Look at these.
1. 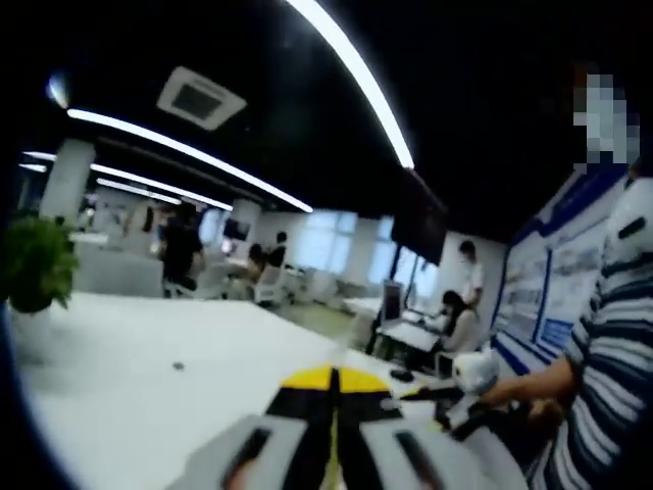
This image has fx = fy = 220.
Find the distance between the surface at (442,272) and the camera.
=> 13.2 ft
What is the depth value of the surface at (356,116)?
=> 6.6 ft
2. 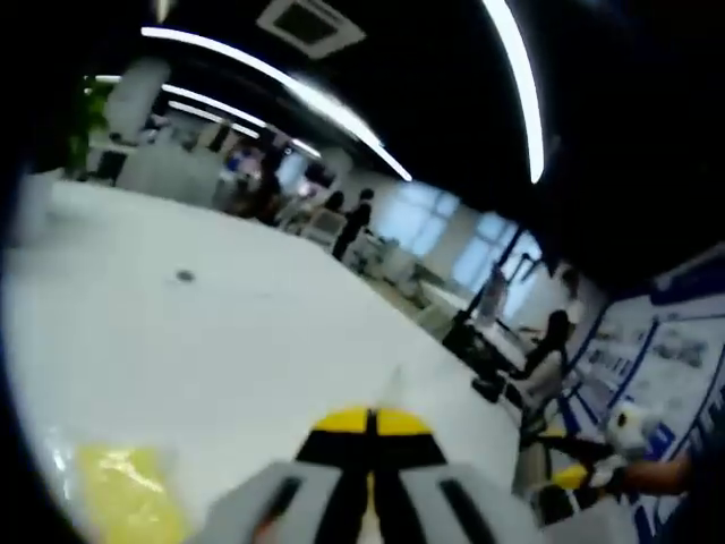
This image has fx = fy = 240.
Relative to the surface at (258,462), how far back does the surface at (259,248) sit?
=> 1.6 ft
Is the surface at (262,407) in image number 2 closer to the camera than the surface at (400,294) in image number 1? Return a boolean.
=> true
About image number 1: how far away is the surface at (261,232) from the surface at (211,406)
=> 20.7 ft
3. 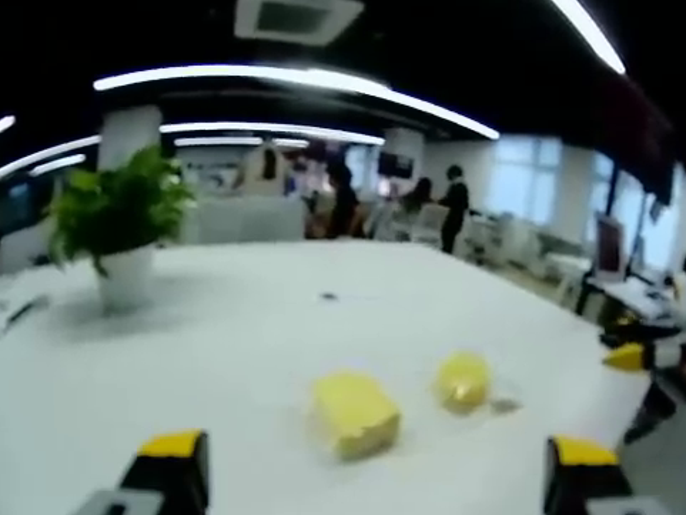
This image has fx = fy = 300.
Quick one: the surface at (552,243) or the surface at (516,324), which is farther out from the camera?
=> the surface at (552,243)
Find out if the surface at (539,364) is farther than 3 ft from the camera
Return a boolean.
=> false
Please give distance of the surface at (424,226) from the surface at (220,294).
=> 8.8 ft
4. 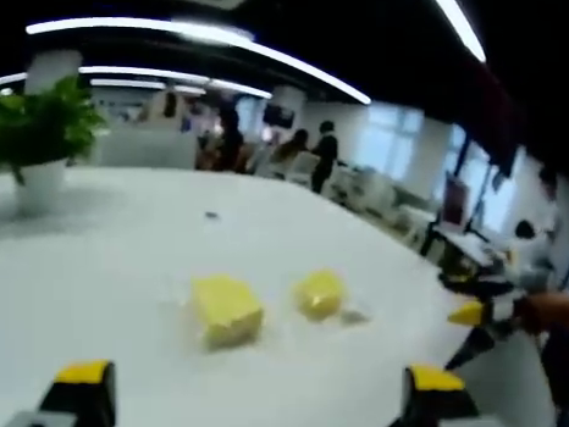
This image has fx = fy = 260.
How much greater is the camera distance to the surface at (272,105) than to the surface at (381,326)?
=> 10.3 ft
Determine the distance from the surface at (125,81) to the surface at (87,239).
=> 18.2 ft
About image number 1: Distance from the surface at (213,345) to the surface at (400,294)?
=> 3.1 ft
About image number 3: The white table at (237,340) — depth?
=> 1.5 ft
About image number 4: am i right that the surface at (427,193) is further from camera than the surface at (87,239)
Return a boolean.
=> true
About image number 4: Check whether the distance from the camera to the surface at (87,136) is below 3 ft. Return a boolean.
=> true
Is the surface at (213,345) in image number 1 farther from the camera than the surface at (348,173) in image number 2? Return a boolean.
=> false
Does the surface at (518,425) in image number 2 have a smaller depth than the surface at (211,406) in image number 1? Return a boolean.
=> false
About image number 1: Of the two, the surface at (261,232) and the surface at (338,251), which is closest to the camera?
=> the surface at (338,251)
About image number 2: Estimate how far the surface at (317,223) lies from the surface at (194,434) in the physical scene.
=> 9.0 ft
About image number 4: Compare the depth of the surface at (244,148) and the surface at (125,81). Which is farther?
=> the surface at (125,81)
